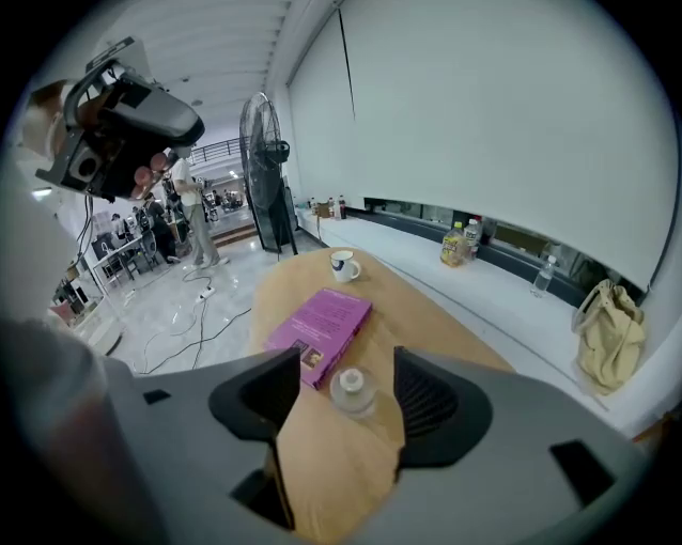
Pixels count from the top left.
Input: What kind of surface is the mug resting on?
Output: A light wooden tabletop
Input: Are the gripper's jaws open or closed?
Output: Open
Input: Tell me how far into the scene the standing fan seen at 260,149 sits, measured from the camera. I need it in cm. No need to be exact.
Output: The standing fan seen at 260,149 has a depth from the camera of 84cm.
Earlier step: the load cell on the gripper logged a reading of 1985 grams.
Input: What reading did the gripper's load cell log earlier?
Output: The load cell logged 1985 grams.
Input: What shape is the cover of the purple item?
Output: Rectangular
